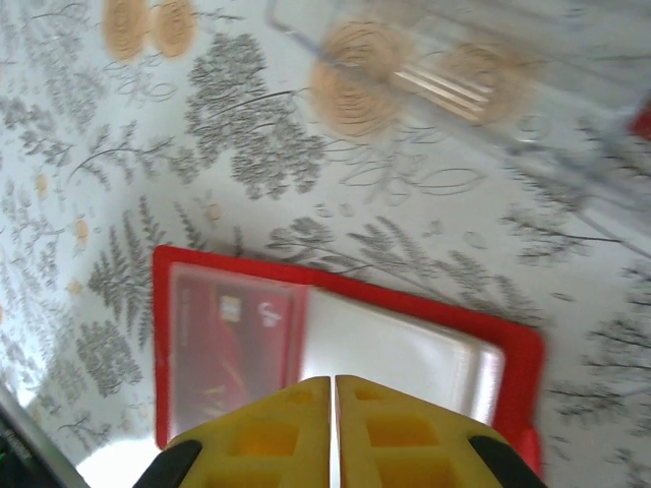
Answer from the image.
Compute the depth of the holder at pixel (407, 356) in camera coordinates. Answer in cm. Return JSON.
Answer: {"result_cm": 13.5}
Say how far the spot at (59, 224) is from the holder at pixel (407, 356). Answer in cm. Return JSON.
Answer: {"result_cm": 25.8}
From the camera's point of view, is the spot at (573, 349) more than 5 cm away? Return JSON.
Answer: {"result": true}
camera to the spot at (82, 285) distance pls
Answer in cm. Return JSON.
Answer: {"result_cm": 26.4}
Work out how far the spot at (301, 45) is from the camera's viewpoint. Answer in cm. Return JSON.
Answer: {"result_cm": 15.1}
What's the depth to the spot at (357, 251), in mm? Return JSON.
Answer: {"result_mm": 150}
